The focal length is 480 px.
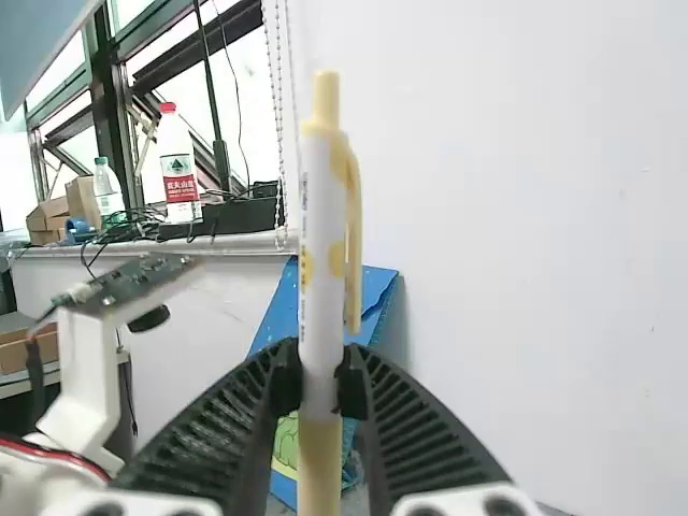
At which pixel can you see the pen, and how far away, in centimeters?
[319, 301], 12.0 centimeters

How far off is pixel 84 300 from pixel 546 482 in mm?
448

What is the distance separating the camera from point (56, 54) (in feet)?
4.265

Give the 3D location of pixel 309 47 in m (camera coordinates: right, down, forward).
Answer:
(-0.058, -0.267, 0.617)

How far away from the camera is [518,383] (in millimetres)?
462

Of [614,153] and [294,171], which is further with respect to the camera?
[294,171]

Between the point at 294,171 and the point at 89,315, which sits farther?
the point at 294,171

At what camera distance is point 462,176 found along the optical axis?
48.1 cm

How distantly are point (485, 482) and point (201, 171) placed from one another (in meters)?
1.030

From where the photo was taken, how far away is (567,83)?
405 mm

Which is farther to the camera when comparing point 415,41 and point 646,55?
point 415,41

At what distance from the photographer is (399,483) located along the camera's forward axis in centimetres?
8.1

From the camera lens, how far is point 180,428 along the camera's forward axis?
0.295 feet

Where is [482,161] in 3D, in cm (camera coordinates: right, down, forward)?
(12.2, -9.3, 46.5)

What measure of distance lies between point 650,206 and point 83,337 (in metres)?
0.387

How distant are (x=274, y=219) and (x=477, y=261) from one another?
0.334 m

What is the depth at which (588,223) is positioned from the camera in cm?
40.4

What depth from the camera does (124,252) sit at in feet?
3.474
